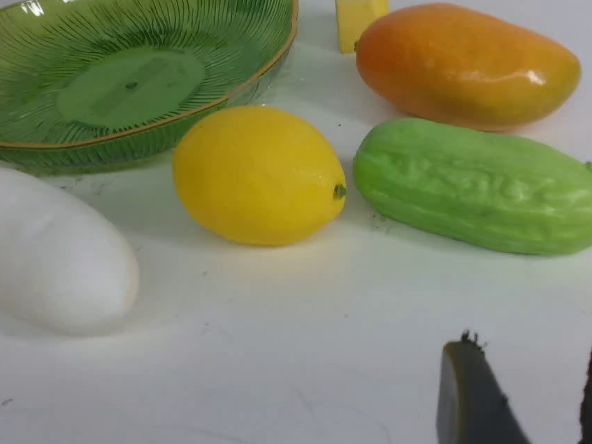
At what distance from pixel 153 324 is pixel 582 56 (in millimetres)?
305

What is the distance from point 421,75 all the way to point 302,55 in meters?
0.133

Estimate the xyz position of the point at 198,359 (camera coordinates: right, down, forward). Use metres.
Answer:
(-0.042, 0.059, 0.271)

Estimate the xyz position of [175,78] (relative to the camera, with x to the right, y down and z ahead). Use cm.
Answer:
(-8.5, -10.0, 44.5)

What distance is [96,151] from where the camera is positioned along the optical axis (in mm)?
340

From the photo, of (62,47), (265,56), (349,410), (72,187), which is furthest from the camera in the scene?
(62,47)

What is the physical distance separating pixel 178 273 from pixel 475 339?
142 millimetres

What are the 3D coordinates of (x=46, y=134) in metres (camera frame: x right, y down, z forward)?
(-0.160, -0.056, 0.408)

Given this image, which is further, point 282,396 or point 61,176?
point 61,176

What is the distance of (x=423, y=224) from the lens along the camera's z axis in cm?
29.8

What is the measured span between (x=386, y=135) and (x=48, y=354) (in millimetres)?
183

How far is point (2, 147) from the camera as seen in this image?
1.116 ft

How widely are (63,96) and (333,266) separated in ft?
0.852

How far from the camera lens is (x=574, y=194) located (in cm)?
25.9

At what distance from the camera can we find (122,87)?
0.448 metres

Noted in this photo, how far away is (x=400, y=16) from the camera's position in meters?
0.356

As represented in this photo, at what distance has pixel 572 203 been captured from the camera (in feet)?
0.850

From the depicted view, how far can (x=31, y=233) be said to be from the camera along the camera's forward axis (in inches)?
10.53

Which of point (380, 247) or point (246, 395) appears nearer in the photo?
point (246, 395)

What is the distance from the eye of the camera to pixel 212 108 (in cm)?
34.5

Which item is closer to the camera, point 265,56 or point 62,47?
point 265,56

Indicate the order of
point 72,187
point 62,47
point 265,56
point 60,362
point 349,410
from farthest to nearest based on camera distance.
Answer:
point 62,47, point 265,56, point 72,187, point 60,362, point 349,410

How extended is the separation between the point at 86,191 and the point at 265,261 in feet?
0.419
